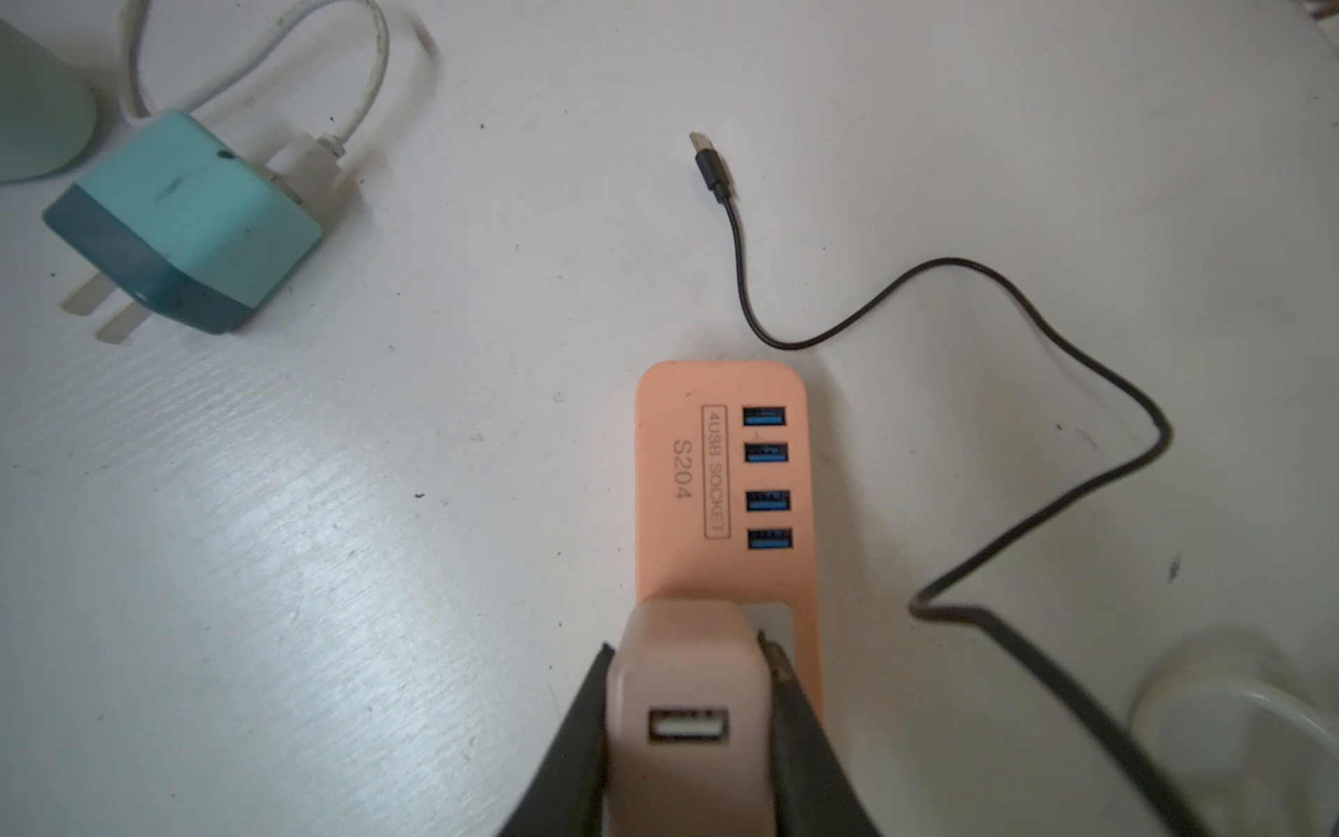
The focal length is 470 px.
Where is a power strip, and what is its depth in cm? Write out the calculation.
Pixel: (722, 413)
Endpoints: (636, 544), (815, 536)
Size in pixels = √((815 - 636)² + (544 - 536)²) = 179 px
Actual size ≈ 4.7 cm
Depth = focal length × actual size / size in pixels = 470 × 4.7 / 179 = 12.3 cm
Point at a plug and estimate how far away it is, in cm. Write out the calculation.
Pixel: (192, 231)
Endpoints: (169, 318), (202, 126)
Size in pixels = √((202 - 169)² + (318 - 126)²) = 195 px
Actual size ≈ 5.3 cm
Depth = focal length × actual size / size in pixels = 470 × 5.3 / 195 = 12.8 cm
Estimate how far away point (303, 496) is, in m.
0.146
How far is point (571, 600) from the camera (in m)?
0.148
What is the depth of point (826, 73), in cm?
18.7
